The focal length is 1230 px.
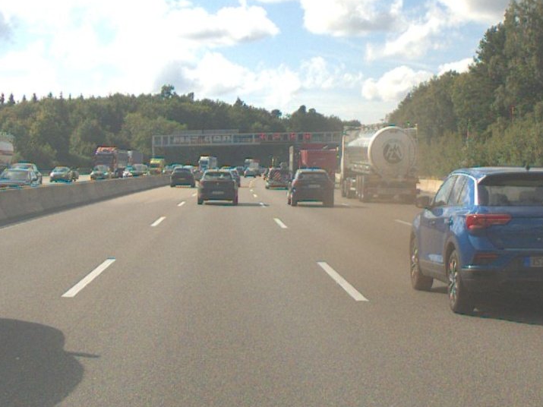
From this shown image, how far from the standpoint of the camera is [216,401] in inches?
323

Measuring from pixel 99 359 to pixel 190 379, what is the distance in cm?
120

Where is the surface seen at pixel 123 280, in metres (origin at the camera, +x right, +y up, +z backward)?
(-2.02, -1.00, -16.66)

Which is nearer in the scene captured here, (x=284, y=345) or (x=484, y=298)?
(x=284, y=345)

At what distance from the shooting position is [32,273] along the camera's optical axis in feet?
58.5

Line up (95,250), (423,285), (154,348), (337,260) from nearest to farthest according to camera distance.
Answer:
(154,348), (423,285), (337,260), (95,250)

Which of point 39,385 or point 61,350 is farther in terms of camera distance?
point 61,350

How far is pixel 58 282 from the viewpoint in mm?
16540

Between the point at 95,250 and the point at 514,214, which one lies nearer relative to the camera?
the point at 514,214

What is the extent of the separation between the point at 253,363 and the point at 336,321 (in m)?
2.88

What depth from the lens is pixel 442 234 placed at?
46.9ft

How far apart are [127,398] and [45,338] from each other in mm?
3018

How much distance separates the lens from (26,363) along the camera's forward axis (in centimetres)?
970

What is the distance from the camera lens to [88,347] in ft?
34.6

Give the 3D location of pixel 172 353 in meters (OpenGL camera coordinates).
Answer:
(-0.84, -1.20, -10.32)

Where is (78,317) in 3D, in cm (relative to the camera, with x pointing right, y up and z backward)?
(-198, -112, -1257)

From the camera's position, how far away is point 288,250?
23.4m

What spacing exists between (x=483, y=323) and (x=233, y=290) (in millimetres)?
4296

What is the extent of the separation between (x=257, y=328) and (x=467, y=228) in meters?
2.63

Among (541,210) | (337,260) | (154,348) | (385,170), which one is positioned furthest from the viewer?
(385,170)

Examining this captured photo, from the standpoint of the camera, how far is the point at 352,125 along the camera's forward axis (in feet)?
226

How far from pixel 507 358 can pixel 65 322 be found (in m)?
4.38

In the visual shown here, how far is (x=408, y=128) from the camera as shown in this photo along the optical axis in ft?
186
